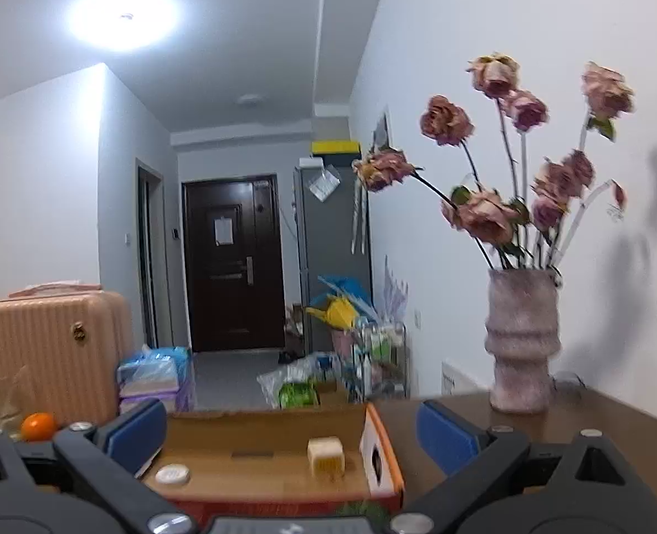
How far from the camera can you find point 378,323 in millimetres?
2349

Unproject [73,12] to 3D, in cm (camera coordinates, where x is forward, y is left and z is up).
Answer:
(183.9, 151.7, 165.1)

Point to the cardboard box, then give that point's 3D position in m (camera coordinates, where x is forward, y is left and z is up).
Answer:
(258, 442), at (0.507, 0.090, -0.232)

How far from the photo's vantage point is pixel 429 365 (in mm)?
1786

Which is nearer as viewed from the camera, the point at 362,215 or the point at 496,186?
the point at 496,186

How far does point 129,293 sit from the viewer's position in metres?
3.107

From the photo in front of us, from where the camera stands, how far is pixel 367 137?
116.11 inches

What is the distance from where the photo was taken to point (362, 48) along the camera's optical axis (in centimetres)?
268.2

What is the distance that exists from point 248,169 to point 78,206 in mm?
2467

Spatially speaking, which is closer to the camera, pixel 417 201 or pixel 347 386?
pixel 417 201

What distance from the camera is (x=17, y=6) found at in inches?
61.12

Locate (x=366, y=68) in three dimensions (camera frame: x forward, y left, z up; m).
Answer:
(2.678, -0.288, 1.405)

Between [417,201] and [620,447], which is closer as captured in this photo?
[620,447]

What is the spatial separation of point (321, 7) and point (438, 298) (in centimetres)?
185.4

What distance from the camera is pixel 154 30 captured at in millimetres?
2324

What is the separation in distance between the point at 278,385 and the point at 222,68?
2.575 m

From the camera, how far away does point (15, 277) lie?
8.066 ft

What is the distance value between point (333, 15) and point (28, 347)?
248.3 cm
